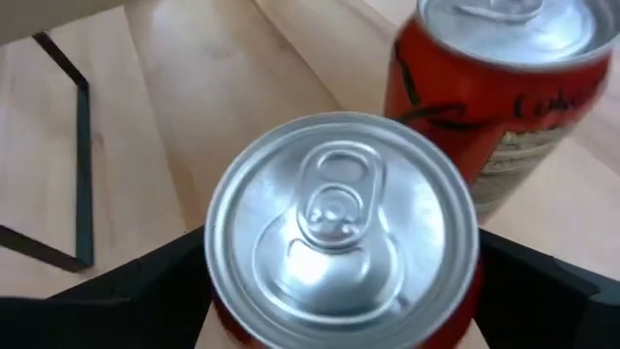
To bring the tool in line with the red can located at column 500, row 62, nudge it right.
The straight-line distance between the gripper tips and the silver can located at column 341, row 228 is four centimetres.
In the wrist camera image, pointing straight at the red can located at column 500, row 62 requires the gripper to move up.
